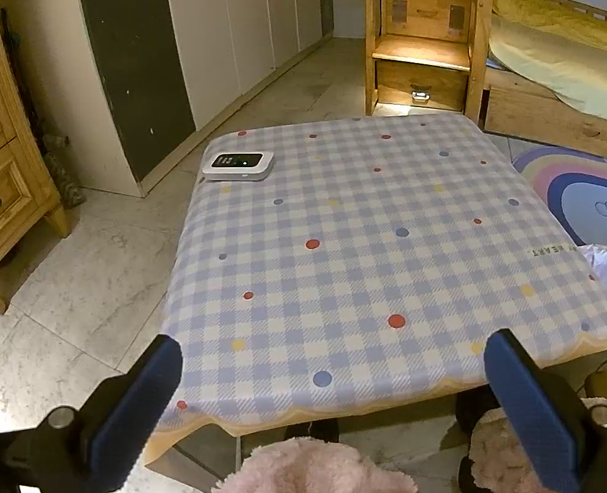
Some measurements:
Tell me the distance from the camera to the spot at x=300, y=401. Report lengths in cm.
28.5
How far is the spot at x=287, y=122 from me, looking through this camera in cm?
158.5
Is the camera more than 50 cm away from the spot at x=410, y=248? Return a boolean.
False
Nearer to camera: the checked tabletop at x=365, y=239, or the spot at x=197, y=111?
checked tabletop at x=365, y=239
